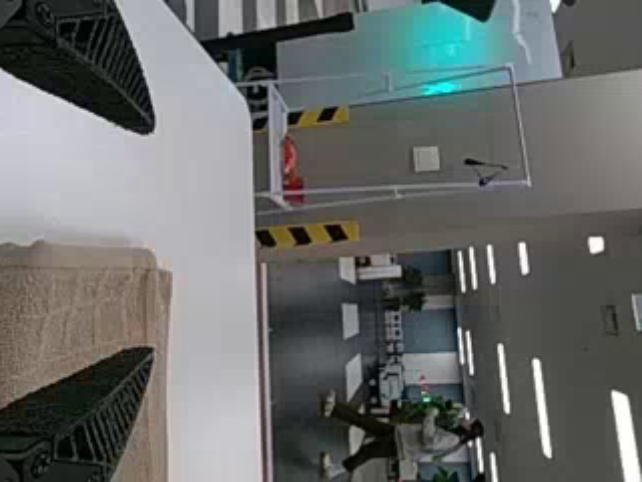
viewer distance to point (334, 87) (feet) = 7.4
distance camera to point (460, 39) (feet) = 7.6
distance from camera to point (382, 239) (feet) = 7.6
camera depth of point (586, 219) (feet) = 6.9
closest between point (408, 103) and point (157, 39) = point (157, 39)
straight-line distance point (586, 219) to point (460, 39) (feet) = 3.8
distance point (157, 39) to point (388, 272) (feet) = 29.6
